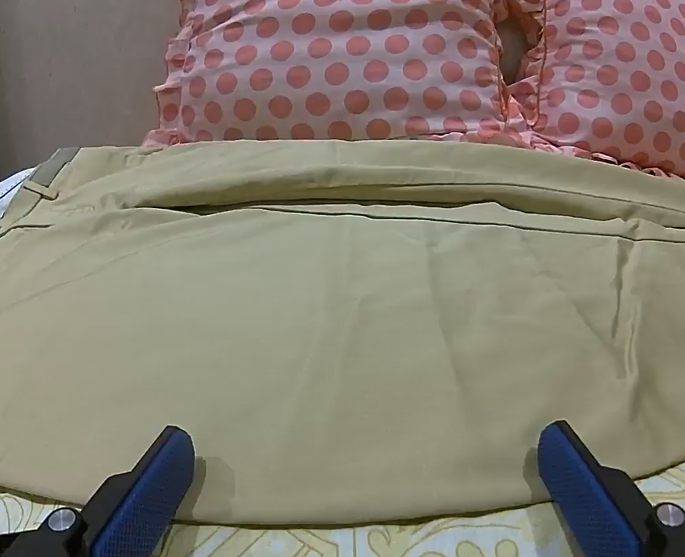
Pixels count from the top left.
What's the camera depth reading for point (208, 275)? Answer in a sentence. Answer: Its depth is about 20.8 cm.
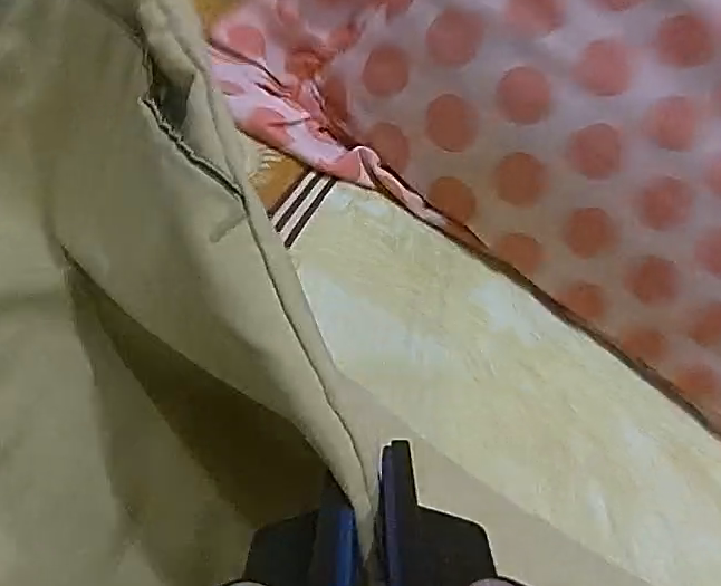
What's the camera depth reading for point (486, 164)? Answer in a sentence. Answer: Its depth is about 35.3 cm.
